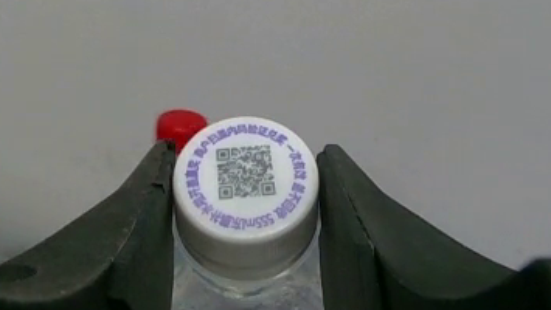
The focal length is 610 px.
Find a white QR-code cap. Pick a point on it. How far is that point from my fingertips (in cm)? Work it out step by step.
Where the fingertips would meet: pixel (249, 160), depth ≈ 14.9 cm
White QR-code cap: pixel (244, 172), depth ≈ 12.3 cm
Forward = object depth - fingertip depth = 12.3 - 14.9 = -2.6 cm
Right of the fingertips ≈ -0.1 cm
Down from the fingertips ≈ -0.1 cm
Total distance = √(forward² + right² + down²) = √((-2.6)² + (-0.1)² + (-0.1)²) = 2.6 cm
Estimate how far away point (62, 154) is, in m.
0.727
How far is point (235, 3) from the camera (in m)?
0.495
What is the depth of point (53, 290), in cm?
6.5
